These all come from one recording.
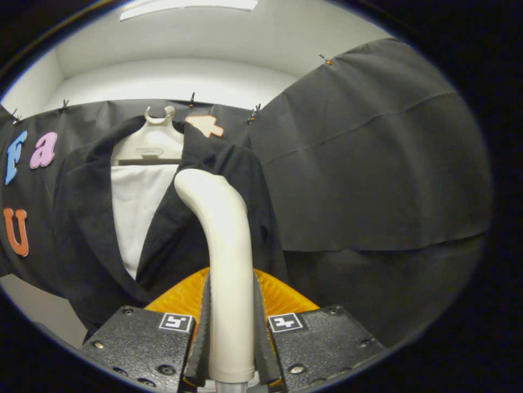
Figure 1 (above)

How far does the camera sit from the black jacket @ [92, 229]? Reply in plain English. 14.6 centimetres from the camera.
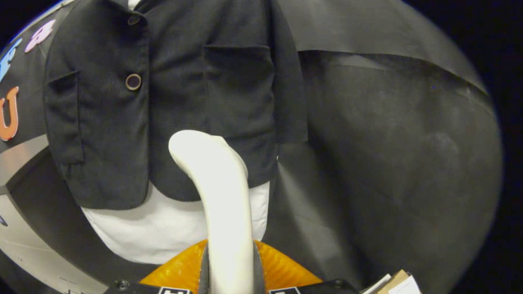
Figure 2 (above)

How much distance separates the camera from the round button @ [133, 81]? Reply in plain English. Its depth is about 17.3 centimetres.
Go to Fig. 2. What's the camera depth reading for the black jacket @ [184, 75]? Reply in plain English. Roughly 20.2 centimetres from the viewpoint.
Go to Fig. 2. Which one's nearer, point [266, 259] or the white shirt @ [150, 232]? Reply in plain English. It's point [266, 259].
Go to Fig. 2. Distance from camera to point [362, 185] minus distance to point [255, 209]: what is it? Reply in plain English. Depth difference is 16.4 centimetres.
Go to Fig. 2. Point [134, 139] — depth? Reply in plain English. 19.2 centimetres, roughly.
